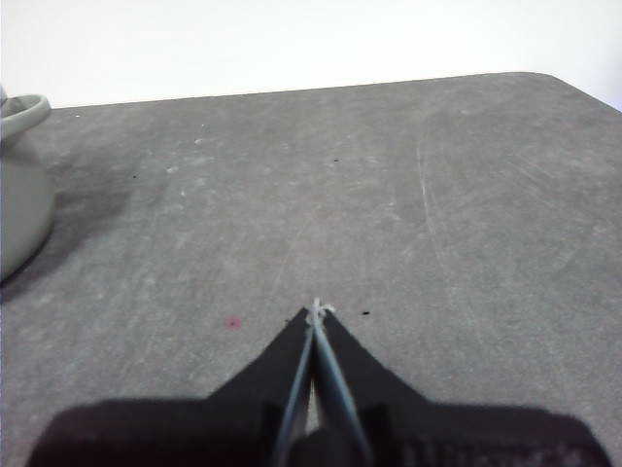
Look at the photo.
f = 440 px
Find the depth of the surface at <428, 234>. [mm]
362 mm
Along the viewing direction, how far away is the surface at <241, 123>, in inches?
23.9 in
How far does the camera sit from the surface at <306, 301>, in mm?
305 mm
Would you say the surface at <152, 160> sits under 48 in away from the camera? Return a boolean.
True
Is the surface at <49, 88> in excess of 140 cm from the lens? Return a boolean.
False
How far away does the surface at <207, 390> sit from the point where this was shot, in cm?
24.9 cm
